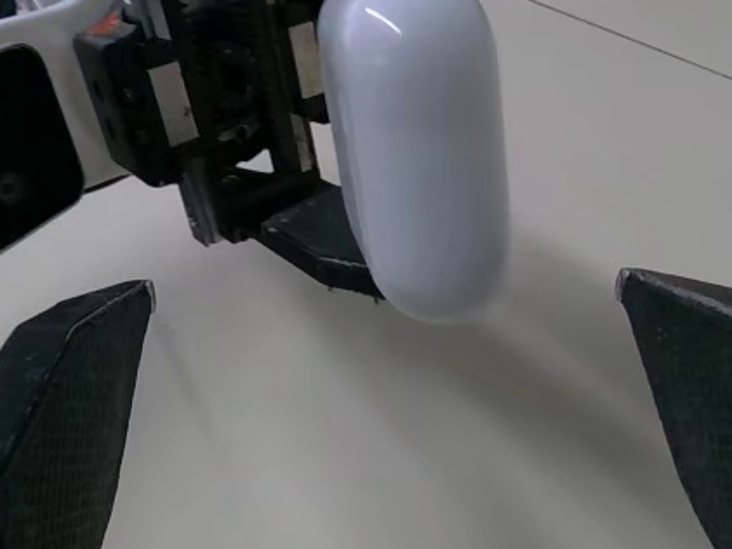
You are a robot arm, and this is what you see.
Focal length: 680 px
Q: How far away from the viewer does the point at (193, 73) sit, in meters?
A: The point at (193, 73) sits about 0.157 m away.
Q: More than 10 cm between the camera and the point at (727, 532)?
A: No.
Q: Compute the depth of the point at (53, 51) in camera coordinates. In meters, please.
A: Roughly 0.159 m.
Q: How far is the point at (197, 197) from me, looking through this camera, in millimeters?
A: The depth is 172 mm.
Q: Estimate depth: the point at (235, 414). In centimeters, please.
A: Approximately 27.8 cm.
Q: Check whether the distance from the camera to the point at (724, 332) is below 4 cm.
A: No.
